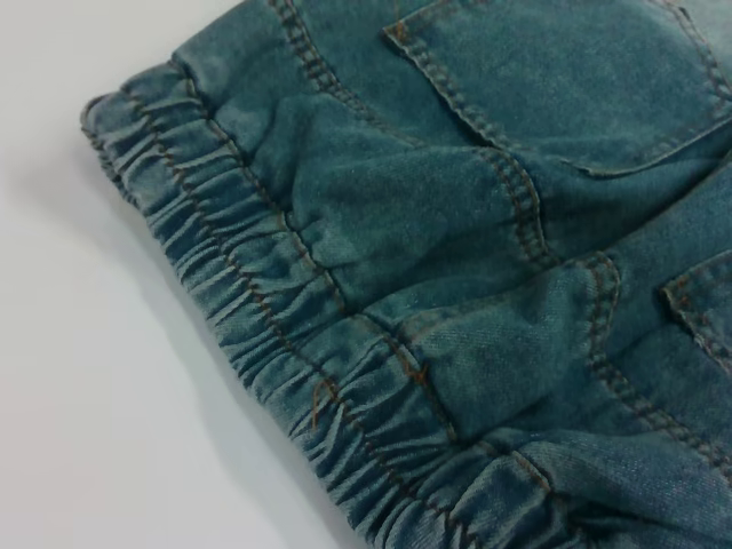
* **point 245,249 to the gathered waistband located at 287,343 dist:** 3.8 cm
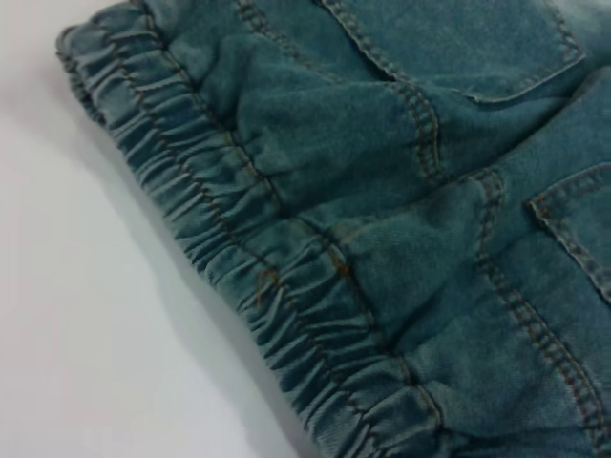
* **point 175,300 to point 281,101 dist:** 10.1 cm
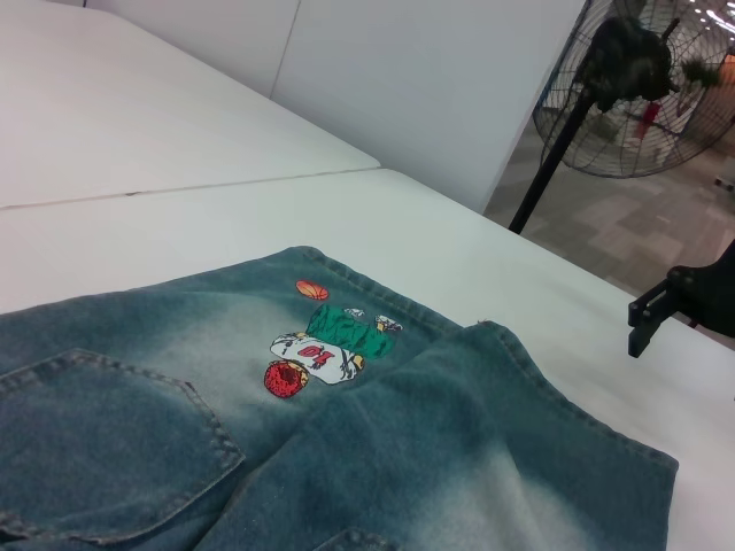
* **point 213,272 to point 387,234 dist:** 26.0 cm
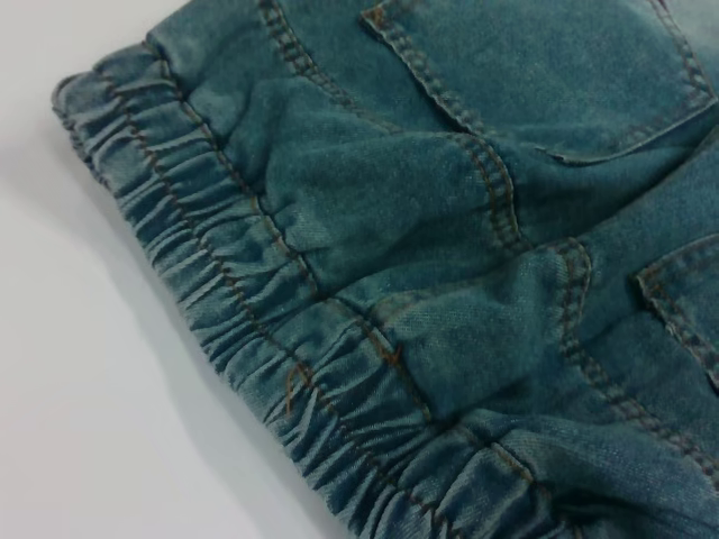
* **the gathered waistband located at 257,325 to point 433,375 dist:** 6.2 cm
